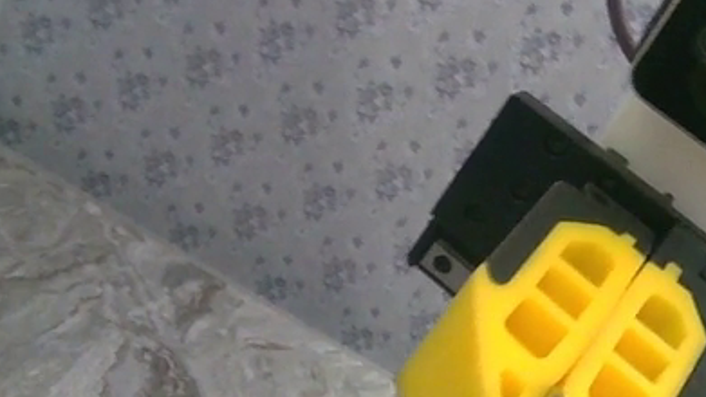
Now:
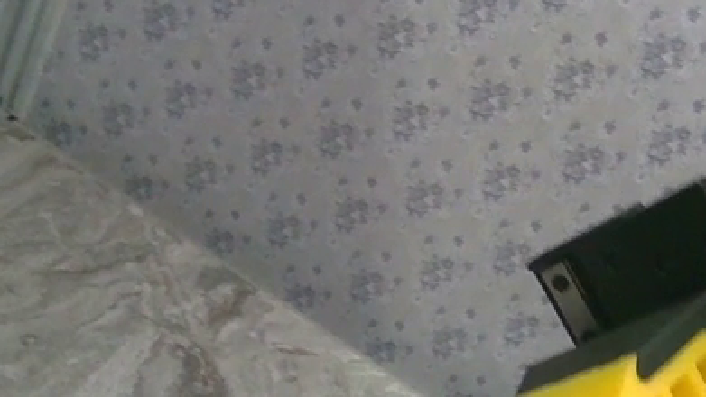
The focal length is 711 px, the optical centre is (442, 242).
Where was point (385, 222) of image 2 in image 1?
[354, 208]
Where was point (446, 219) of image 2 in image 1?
[417, 201]
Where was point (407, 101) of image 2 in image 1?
[370, 82]
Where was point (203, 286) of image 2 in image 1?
[168, 284]
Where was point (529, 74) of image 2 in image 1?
[495, 48]
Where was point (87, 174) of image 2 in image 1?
[39, 173]
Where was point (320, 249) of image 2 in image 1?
[289, 239]
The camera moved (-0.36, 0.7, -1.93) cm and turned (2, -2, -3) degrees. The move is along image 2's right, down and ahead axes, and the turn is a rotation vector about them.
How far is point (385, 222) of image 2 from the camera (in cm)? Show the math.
In image 1: (354, 208)
Lens distortion: small
Corrected for the turn = (354, 208) rotated by (-2, 2, 3) degrees = (380, 229)
Parallax in y = 229 - 222 = 7 px, too small to triangulate
Depth ≈ 79.7 cm
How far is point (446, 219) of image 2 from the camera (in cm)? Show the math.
In image 1: (417, 201)
Lens distortion: small
Corrected for the turn = (417, 201) rotated by (-2, 2, 3) degrees = (443, 225)
Parallax in y = 225 - 219 = 6 px, too small to triangulate
Depth ≈ 78.1 cm
